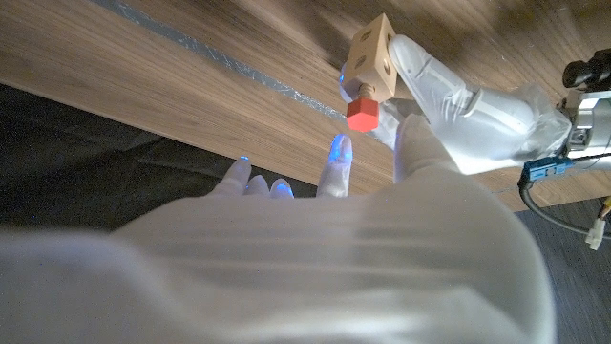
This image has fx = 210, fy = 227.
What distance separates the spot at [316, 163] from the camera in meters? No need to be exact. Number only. 0.52
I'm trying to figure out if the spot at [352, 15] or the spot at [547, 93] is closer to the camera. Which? spot at [352, 15]
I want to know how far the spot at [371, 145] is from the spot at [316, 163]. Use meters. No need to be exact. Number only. 0.14
